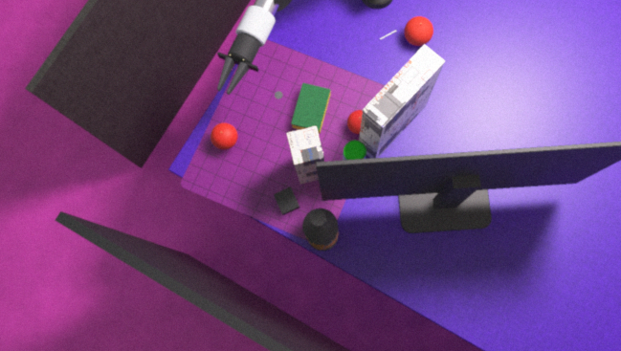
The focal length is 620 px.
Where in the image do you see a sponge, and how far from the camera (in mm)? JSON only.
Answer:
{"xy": [311, 107], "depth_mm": 1534}

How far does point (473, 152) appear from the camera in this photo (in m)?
1.07

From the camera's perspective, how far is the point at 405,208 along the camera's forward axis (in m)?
1.50

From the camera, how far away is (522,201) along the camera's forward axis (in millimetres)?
1497

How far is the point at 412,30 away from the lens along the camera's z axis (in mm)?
1535

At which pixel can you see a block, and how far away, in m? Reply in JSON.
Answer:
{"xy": [286, 201], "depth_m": 1.500}

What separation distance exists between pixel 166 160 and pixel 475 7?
4.001 feet

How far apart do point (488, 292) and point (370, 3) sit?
0.78 meters

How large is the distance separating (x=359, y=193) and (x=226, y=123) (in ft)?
1.27

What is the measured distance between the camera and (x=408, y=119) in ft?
4.77

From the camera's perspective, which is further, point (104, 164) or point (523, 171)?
point (104, 164)

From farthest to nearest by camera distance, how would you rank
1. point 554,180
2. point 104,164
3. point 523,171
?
point 104,164
point 554,180
point 523,171

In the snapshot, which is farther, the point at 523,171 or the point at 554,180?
the point at 554,180

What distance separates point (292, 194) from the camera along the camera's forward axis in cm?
150.3

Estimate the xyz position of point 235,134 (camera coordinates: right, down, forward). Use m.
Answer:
(-0.184, -0.102, 1.520)

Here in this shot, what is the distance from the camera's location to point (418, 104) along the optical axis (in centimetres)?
142.1

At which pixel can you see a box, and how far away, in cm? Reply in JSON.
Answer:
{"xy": [399, 101], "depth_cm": 124.7}

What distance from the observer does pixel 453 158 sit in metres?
1.08

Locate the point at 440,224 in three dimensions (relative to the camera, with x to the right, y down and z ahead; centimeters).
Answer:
(31.4, 11.8, 148.5)

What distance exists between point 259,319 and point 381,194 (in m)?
0.38
